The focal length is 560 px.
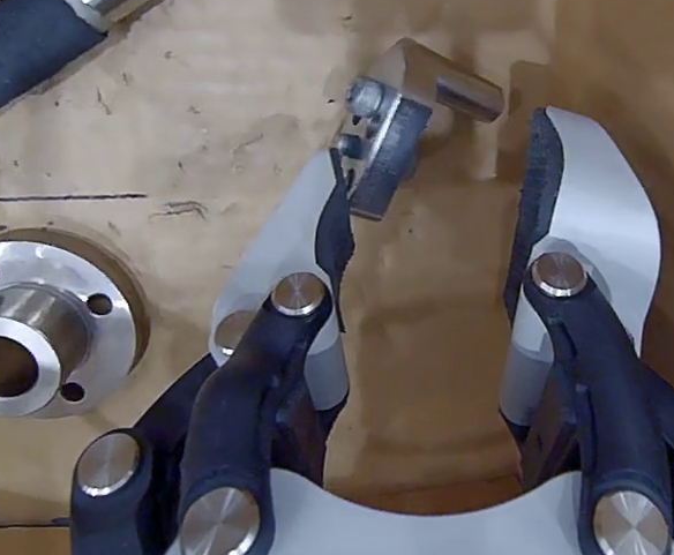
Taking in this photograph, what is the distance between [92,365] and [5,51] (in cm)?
9.0

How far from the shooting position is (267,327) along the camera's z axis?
0.089 m

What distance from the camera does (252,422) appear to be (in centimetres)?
7.8

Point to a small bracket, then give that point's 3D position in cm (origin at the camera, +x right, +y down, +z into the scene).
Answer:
(399, 109), at (1.1, -3.6, 11.7)

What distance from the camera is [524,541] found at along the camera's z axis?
6.3cm

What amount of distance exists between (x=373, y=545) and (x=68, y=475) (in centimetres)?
16.4

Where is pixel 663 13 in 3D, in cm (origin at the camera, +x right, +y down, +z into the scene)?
(6.0, -4.9, 8.8)

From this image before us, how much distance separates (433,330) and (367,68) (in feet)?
0.276

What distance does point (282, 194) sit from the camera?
0.160 meters

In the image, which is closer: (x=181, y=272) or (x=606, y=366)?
(x=606, y=366)

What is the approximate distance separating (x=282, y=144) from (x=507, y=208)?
68 millimetres

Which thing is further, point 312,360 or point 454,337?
point 454,337

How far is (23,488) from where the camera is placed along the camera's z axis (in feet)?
0.676

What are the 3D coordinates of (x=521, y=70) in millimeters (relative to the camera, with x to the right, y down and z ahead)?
(49, -57, 143)

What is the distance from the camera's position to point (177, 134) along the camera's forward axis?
0.154 m

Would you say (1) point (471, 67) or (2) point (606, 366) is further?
(1) point (471, 67)

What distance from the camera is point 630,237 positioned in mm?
83

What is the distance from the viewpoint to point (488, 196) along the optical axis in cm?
16.0
